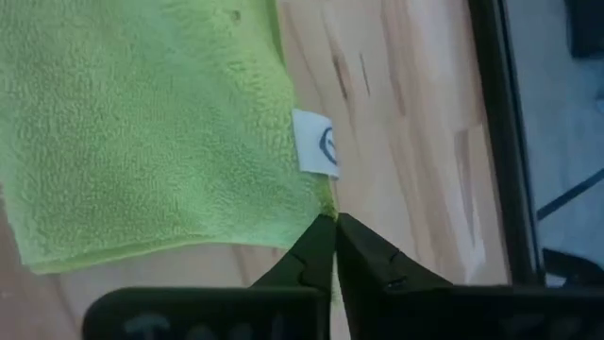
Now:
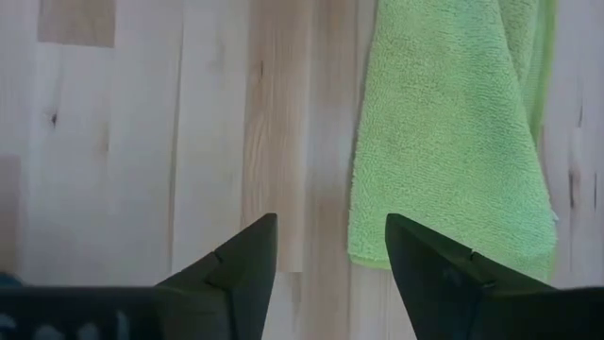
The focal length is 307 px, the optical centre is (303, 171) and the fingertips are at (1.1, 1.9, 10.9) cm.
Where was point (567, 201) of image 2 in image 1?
[339, 93]
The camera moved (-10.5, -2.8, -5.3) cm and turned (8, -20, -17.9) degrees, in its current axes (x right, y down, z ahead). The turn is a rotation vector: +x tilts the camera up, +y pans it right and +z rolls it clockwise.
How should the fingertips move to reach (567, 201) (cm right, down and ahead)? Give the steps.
Same point in image 1: (339, 93)
Lens distortion: small
With the camera's turn undone = (339, 93) rotated by (-8, 20, 17.9) degrees = (472, 164)
Shift in x = 472 - 567 = -95 px
Pixels from centre = 472 - 303 = 169 px
Depth = (focal length * move right - pixels from centre * move ahead) / shift = (307 * (-10.5) - 169 * (-5.3)) / (-95) = (-3223.5 - (-895.7)) / (-95) = -2327.8 / (-95) = 24.5 cm
Right of the camera ~ 21.4 cm
Down from the camera ~ 2.4 cm
Offset = (right, down, depth) - fingertips = (21.4, 2.4, 24.5) - (1.1, 1.9, 10.9) = (20.3, 0.5, 13.6) cm
Is that point where the fingertips would close? no
